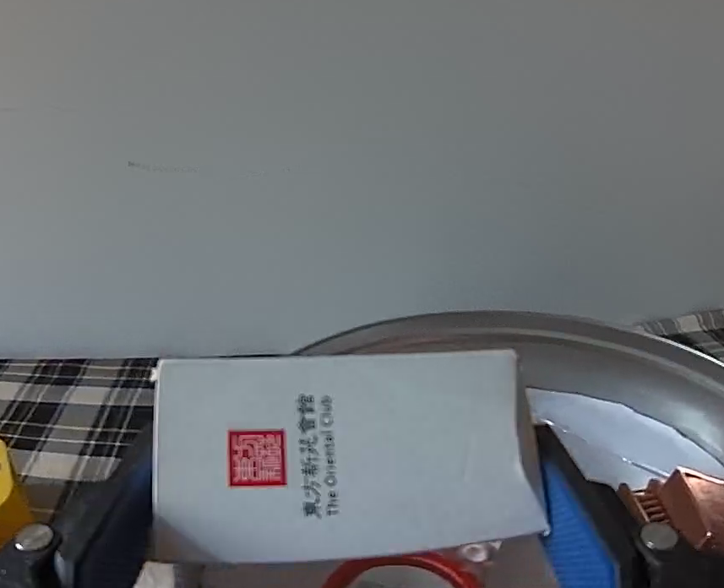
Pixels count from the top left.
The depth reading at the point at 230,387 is 9.6 cm.
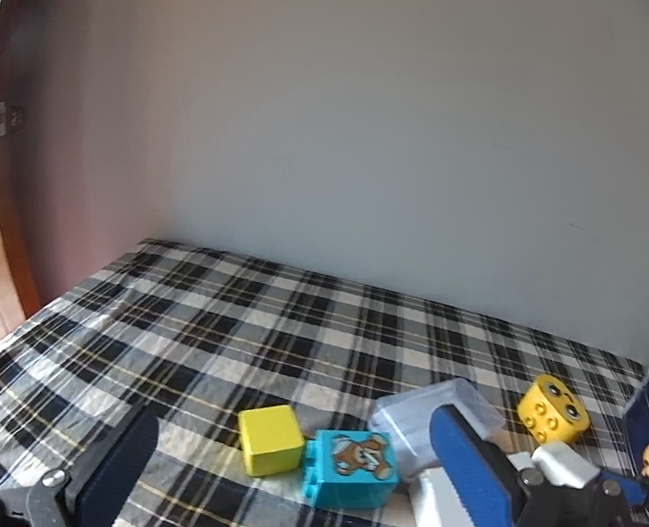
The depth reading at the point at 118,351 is 21.0 cm.
